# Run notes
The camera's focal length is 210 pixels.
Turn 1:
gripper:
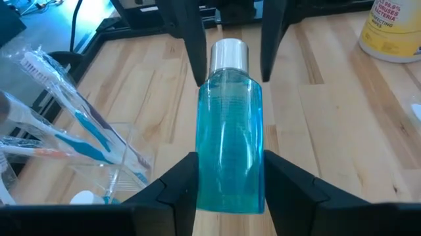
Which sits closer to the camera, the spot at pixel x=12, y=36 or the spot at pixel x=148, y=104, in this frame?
the spot at pixel x=148, y=104
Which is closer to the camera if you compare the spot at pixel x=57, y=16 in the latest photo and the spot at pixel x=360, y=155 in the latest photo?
the spot at pixel x=360, y=155 in the latest photo
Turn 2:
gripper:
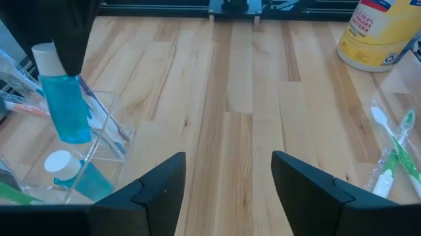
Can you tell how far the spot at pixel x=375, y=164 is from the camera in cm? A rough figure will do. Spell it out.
twenty-eight centimetres
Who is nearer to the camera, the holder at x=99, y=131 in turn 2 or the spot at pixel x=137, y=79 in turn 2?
the holder at x=99, y=131 in turn 2
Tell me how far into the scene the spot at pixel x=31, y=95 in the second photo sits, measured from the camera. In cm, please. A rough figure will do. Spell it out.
twenty-one centimetres
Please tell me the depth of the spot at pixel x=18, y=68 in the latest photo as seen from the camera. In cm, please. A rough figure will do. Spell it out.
eighteen centimetres
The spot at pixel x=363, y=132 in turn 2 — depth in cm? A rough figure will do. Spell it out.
thirty-one centimetres
